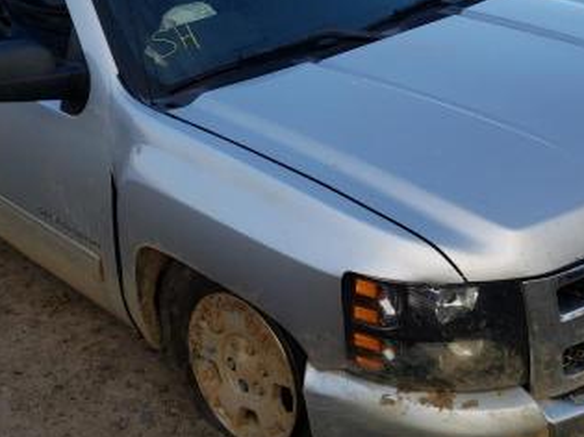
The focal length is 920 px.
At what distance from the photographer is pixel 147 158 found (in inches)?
109

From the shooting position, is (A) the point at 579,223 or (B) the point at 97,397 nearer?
(A) the point at 579,223

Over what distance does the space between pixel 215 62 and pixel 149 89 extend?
0.25 meters

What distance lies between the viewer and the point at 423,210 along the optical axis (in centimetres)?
222

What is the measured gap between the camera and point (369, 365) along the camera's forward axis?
2297 millimetres

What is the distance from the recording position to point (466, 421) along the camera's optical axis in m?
2.22

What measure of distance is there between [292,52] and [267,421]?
119 cm

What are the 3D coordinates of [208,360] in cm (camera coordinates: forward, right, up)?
(297, -27, -45)

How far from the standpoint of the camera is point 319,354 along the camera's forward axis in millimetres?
2370

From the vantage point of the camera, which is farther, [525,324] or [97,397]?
[97,397]

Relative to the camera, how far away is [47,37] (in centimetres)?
319

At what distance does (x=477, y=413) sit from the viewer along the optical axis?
2229mm

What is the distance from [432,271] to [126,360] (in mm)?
1905

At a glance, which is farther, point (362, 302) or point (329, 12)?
point (329, 12)

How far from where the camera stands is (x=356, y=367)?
2.32m

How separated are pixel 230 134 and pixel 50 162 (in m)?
0.93

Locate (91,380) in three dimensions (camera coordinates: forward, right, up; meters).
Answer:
(3.58, -0.77, -0.62)

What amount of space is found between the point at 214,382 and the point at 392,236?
107 cm

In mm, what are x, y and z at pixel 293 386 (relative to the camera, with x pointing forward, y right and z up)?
(2606, 5, -467)

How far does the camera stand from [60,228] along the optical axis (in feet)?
11.0

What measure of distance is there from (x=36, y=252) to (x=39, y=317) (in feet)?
1.76
